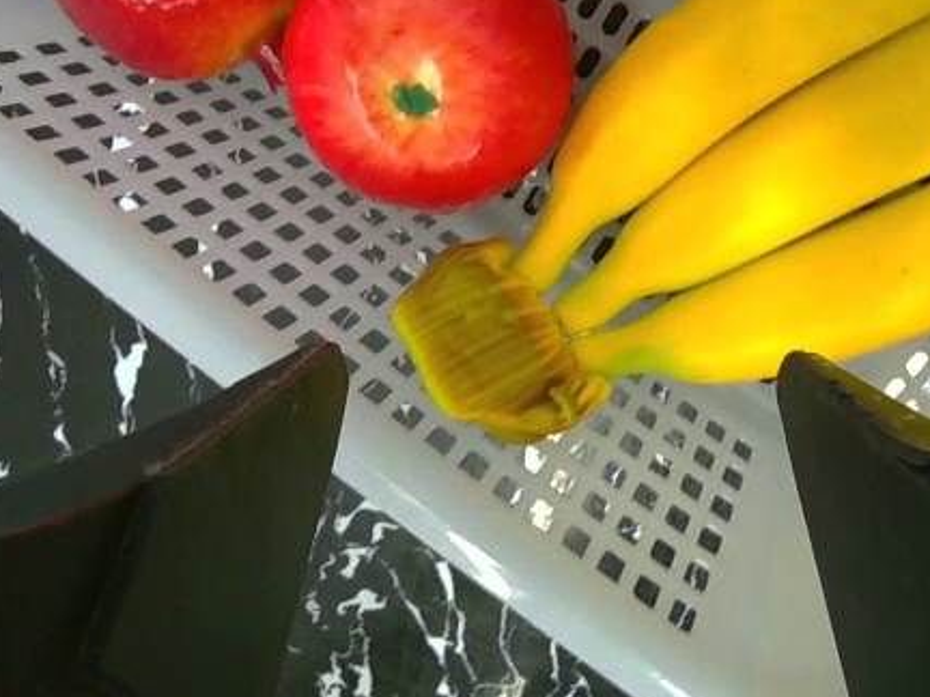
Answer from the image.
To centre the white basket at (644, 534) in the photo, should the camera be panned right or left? right
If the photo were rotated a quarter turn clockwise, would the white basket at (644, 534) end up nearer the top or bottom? bottom
